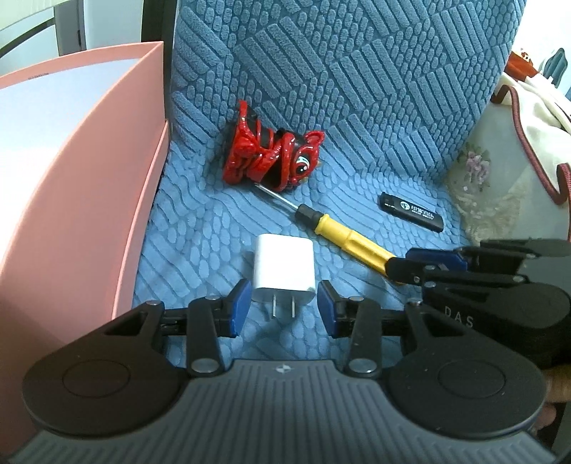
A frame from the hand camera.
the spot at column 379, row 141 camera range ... 11 inches
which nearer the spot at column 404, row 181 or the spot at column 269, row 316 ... the spot at column 269, row 316
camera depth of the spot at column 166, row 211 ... 8 inches
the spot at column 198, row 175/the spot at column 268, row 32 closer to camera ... the spot at column 268, row 32
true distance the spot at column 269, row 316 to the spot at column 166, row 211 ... 5 inches
